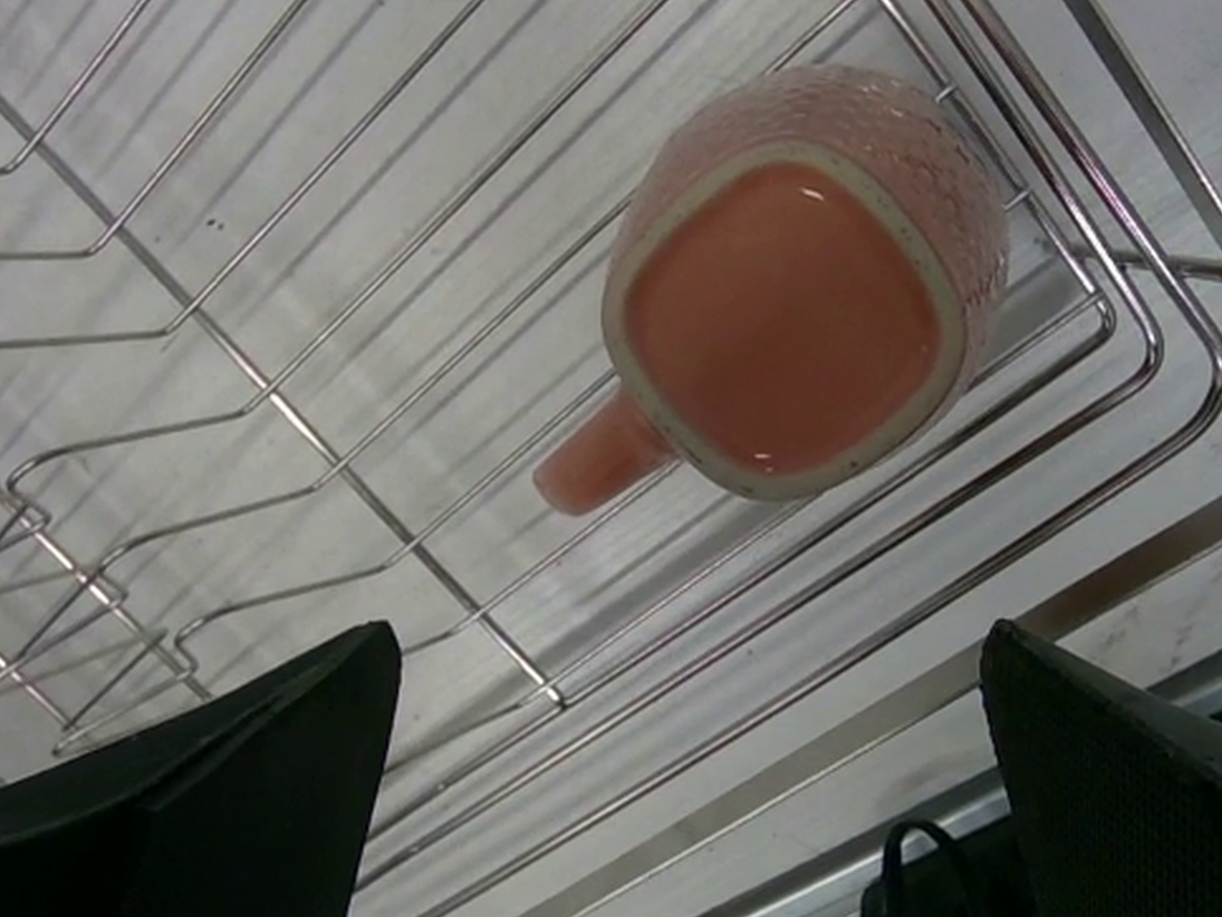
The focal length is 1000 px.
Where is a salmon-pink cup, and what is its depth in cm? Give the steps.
Location: (809, 261)
Edge pixels: (614, 255), (967, 377)
Apparent size = sqrt((967 - 614)^2 + (377 - 255)^2) = 373 px
Physical size ≈ 5.6 cm
Depth = focal length * physical size / apparent size = 1000 * 5.6 / 373 = 15.0 cm
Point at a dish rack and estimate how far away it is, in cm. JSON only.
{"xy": [248, 178], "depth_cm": 29.1}
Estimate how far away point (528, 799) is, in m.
0.364
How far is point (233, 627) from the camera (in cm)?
35.5
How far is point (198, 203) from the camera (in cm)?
29.6
